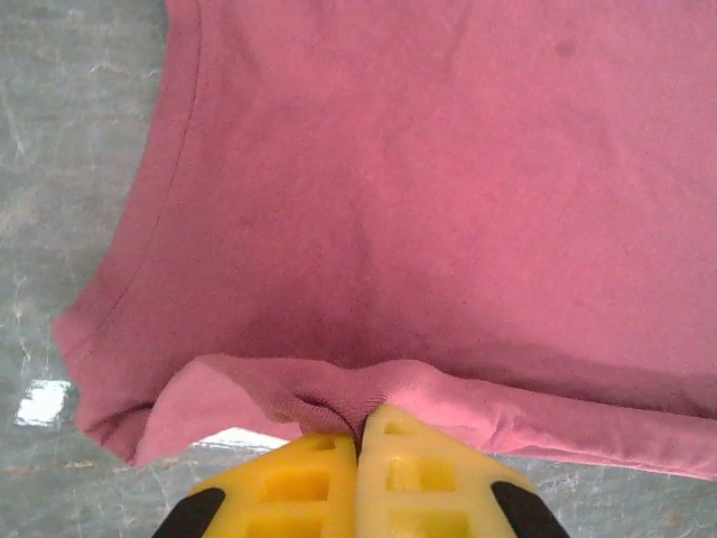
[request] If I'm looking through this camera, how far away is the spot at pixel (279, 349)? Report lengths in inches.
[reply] 9.5 in
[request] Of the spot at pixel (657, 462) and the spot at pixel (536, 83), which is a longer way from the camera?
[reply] The spot at pixel (657, 462)
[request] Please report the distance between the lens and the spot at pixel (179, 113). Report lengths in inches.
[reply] 8.1 in
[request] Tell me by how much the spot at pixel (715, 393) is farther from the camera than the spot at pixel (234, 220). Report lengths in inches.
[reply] 5.6 in
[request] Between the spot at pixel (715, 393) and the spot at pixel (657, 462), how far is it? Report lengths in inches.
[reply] 3.6 in
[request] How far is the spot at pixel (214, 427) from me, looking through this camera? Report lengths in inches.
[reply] 8.7 in
